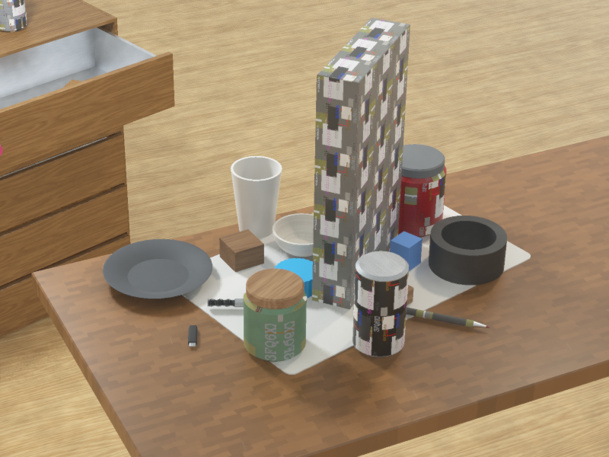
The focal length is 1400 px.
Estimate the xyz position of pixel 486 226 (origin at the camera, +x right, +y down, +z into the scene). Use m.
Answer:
(0.253, -0.003, 1.947)

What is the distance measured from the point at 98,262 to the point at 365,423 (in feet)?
1.625

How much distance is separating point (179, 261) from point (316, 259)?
216mm

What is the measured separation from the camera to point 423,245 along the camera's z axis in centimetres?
198.8

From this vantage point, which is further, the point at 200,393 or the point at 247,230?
the point at 247,230

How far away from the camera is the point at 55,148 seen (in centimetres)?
263.5

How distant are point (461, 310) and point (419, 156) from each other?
0.249 meters

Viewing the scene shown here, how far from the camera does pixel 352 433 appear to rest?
1636mm

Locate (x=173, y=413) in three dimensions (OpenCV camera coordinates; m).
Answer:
(-0.155, 0.220, 1.661)

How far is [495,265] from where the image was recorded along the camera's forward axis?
190.2 centimetres

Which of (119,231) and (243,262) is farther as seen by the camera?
(119,231)

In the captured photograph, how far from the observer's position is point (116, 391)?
66.75 inches

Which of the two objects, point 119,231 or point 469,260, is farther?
point 119,231

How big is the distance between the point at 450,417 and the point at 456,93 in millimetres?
2465

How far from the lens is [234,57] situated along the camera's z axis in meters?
4.242

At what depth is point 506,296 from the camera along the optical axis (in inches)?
74.16

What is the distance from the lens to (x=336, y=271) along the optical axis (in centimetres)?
182.6
